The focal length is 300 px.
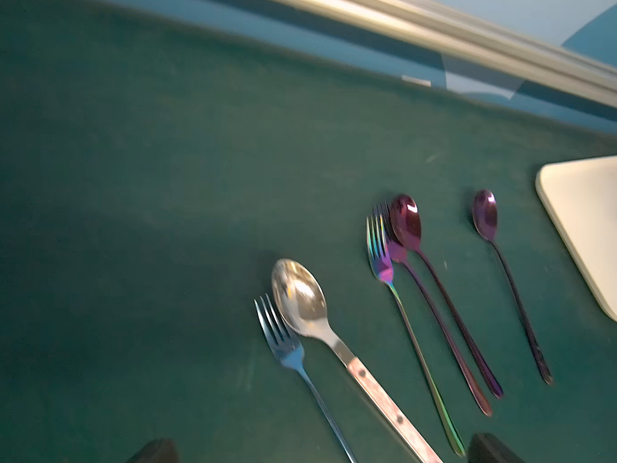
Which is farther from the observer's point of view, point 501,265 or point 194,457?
point 501,265

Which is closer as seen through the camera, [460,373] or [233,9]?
[460,373]

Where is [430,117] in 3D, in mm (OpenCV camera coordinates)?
(163, -139, 410)

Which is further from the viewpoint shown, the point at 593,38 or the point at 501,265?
the point at 593,38

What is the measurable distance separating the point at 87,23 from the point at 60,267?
9.58 inches

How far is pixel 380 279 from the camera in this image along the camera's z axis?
28.7cm

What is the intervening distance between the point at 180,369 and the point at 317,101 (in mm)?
298

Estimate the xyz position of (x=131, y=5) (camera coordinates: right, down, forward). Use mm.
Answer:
(-191, -227, 366)

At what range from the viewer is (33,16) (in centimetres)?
32.2

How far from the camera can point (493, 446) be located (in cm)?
7.4

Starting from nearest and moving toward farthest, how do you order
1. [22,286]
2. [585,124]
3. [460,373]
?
[22,286]
[460,373]
[585,124]

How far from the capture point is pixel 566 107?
1.634 feet

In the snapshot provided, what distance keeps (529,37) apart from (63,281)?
57.2 cm

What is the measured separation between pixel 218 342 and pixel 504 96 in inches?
20.89

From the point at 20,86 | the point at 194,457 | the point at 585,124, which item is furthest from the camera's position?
the point at 585,124

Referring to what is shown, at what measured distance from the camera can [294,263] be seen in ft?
0.829

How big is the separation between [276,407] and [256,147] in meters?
0.228

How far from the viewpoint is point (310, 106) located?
364mm

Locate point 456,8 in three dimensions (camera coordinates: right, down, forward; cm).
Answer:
(18.5, -25.6, 39.5)

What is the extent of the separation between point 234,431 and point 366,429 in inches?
4.03

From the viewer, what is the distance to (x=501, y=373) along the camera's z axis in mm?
276

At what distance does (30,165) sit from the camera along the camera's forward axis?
0.845ft

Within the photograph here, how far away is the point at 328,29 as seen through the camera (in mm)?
396
